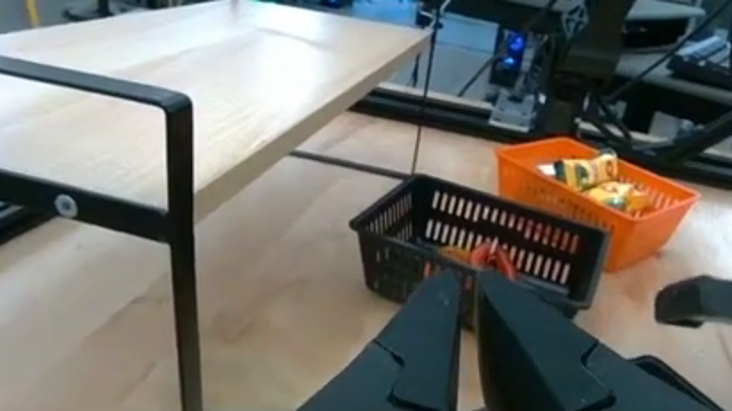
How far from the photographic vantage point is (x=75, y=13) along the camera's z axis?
3301mm

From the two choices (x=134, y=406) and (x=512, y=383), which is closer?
(x=512, y=383)

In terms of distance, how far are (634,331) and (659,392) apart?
0.38 metres

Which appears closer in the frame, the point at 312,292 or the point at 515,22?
the point at 312,292

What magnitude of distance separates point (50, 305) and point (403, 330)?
35.1cm

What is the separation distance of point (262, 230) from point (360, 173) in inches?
6.11

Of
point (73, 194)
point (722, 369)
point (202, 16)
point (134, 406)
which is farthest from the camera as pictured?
point (202, 16)

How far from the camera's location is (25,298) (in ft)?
1.21

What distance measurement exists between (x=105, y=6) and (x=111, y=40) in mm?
3410

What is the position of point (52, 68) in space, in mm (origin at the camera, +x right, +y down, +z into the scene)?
(-93, -41, 178)

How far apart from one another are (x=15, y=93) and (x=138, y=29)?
16.3 centimetres

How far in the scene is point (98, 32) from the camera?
1.224ft

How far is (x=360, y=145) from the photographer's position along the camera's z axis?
669 millimetres

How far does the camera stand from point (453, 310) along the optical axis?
0.09 meters

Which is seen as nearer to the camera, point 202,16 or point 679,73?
point 202,16

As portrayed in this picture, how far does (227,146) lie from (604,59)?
21.99 inches

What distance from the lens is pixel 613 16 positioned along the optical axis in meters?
0.60

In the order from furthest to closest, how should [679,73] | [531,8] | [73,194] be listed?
1. [531,8]
2. [679,73]
3. [73,194]

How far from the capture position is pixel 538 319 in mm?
82

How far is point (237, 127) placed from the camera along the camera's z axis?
24.8 cm

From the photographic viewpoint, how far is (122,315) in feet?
1.20

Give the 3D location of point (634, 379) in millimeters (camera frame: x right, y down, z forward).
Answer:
(31, 20, 64)

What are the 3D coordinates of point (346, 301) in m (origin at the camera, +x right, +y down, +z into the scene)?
(-0.012, 0.065, 0.397)
